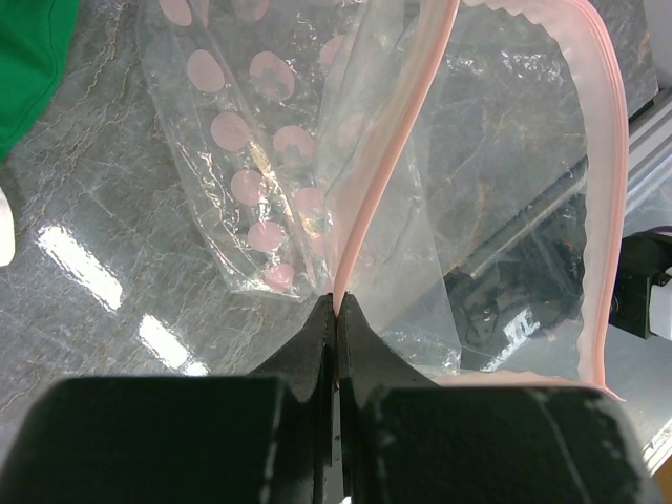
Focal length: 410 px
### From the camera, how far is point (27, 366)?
Roughly 0.287 m.

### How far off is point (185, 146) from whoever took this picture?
Roughly 0.296 m.

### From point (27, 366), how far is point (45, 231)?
Roughly 0.099 m.

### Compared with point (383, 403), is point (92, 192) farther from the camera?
Yes.

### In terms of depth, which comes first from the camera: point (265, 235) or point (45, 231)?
Point (45, 231).

